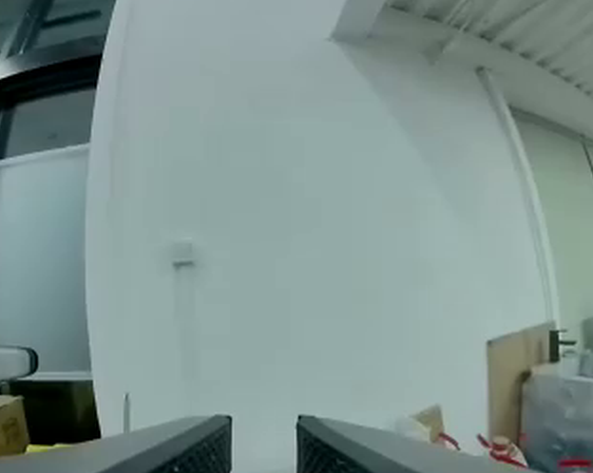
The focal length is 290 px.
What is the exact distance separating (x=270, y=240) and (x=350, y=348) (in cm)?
52.8

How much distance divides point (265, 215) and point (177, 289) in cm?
44.0

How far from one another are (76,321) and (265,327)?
91.2 centimetres

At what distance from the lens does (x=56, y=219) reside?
3.882 feet

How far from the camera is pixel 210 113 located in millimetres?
1205

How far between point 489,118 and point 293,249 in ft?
5.71

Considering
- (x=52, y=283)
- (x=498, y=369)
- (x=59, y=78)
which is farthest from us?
(x=59, y=78)

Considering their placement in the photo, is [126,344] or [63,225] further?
[63,225]

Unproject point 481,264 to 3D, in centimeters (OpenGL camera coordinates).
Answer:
(96.2, -12.4, -138.5)

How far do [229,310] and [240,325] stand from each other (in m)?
0.07

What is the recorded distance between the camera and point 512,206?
1.60 metres

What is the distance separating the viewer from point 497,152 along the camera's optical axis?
1.71 m

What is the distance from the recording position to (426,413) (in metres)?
1.06

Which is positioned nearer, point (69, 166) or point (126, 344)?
point (126, 344)

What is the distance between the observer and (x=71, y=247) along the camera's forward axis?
3.804 ft

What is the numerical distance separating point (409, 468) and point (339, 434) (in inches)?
1.22

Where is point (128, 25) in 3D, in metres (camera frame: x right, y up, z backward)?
(-0.870, 1.201, -1.266)

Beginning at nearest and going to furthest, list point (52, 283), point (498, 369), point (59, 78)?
point (52, 283) → point (498, 369) → point (59, 78)

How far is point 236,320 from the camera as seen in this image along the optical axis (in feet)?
3.24

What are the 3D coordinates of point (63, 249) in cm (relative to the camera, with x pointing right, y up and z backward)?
(-113.8, -3.4, -114.8)

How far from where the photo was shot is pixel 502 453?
759 millimetres

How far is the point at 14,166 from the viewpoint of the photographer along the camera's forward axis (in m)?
1.20

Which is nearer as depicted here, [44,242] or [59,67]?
[44,242]
